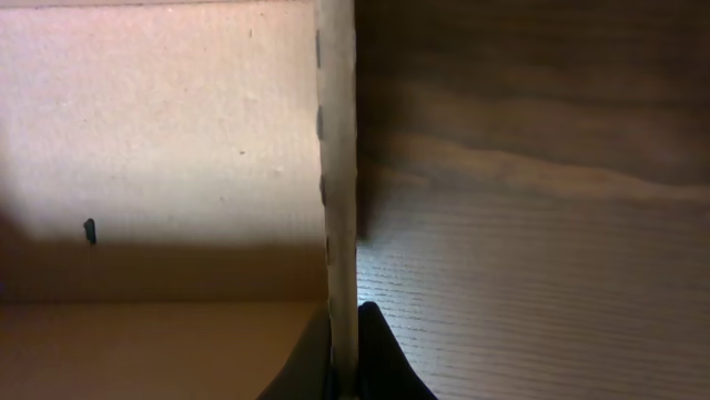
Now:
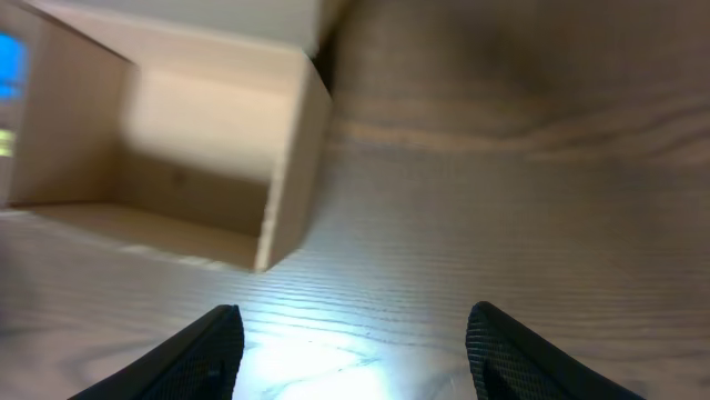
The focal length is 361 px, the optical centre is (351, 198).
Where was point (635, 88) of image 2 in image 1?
out of view
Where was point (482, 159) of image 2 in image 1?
[634, 215]
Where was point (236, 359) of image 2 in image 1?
on the gripper
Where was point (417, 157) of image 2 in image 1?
[525, 202]
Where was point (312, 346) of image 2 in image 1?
out of view
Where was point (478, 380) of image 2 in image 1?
on the gripper
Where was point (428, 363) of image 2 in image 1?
out of view
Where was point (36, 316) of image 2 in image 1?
out of view
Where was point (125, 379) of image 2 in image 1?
on the gripper
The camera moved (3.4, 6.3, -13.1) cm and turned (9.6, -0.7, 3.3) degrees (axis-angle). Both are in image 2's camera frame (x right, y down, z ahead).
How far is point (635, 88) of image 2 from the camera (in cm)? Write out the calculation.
Match in image 1: out of view, so can't triangulate
Depth ~ 29.2 cm
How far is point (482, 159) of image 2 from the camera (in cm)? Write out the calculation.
Match in image 1: (634, 215)
Lens distortion: small
Corrected for the turn = (634, 215) rotated by (-9.6, 0.7, -3.3) degrees = (649, 260)
Disparity in x = 649 - 482 = 167 px
Pixels from centre = 649 - 351 = 298 px
Depth = (focal length * move right - pixels from centre * move ahead) / disparity = (361 * 3.4 - 298 * (-13.1)) / 167 = (1227.4 - (-3903.8)) / 167 = 5131.2 / 167 = 30.7 cm
